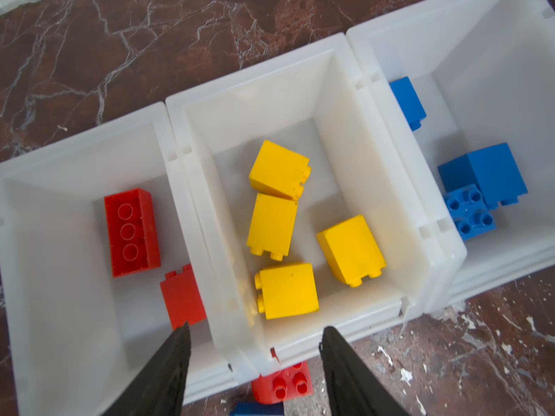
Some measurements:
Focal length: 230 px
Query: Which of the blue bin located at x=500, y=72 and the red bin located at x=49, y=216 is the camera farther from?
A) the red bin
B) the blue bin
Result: B
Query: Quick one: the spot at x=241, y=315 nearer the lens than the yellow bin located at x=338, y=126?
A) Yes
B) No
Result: A
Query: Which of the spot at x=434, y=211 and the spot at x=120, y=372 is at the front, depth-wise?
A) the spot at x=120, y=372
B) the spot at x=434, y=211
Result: B
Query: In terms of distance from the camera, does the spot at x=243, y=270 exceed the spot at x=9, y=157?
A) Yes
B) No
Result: B
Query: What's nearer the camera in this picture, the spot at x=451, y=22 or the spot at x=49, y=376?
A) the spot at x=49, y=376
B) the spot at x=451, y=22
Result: A
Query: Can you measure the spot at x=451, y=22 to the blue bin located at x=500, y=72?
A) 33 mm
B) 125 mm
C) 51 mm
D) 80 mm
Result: C
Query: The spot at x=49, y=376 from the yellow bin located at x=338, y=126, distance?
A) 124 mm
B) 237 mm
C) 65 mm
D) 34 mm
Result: B
